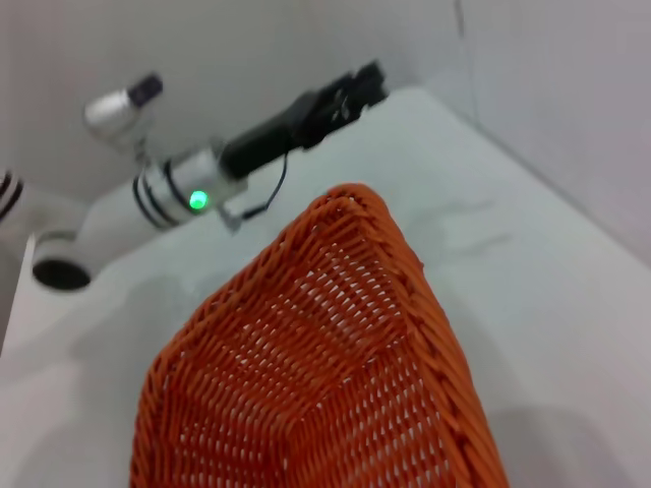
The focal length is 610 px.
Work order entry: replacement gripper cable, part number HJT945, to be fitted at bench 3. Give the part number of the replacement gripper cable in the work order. HJT945
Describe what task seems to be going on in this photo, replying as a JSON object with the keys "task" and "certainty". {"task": "moving or positioning a wrist camera over a woven container near another robot arm", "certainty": "low"}
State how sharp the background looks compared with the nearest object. Blurrier than the nearest object
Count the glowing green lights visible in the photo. One
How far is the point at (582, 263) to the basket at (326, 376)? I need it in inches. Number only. 9.3
